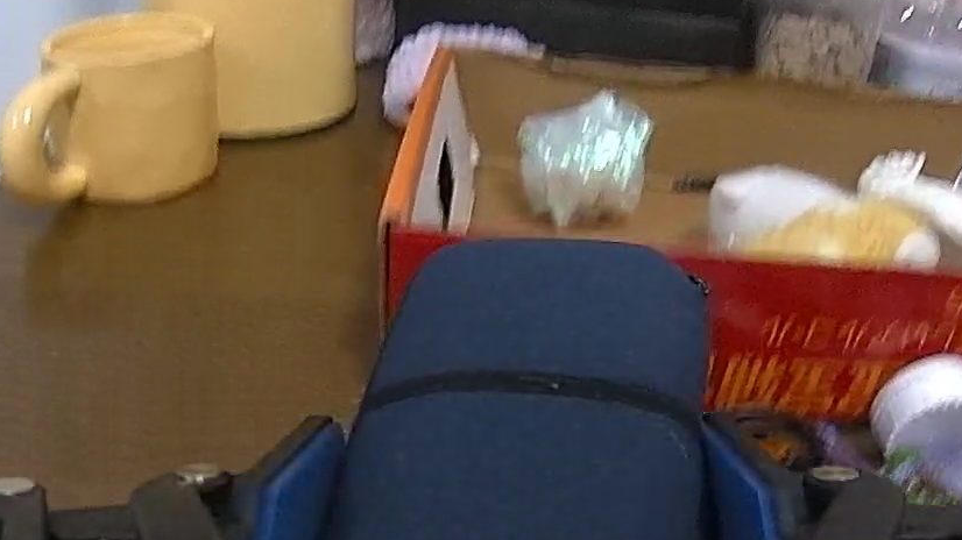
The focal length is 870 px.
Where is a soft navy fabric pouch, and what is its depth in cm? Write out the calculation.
Position in the image: (530, 413)
Edges: (344, 458), (702, 454)
Span in pixels = √((702 − 344)² + (458 − 454)²) = 358 px
Real span ≈ 5.7 cm
Distance = focal length × real span ÷ span in pixels = 870 × 5.7 ÷ 358 = 13.9 cm
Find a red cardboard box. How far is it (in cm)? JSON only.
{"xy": [821, 308], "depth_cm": 25.7}
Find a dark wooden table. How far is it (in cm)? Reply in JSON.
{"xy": [76, 320], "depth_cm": 31.2}
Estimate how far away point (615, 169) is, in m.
0.398
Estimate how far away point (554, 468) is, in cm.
12.6
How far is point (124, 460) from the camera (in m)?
0.247
